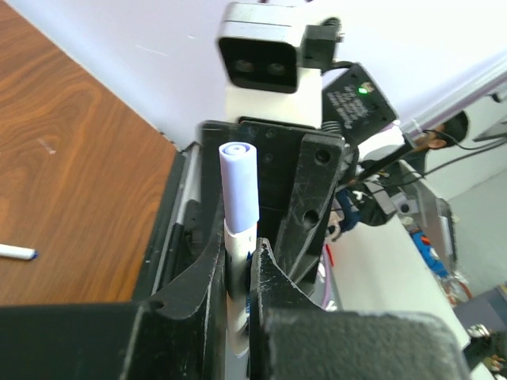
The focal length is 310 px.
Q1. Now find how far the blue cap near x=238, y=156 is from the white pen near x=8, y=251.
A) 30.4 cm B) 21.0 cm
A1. A

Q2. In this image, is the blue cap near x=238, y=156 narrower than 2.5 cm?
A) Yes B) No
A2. A

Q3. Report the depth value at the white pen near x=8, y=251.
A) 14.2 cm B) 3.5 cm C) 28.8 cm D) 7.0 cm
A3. C

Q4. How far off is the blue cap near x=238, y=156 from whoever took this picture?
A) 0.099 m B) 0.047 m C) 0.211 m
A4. A

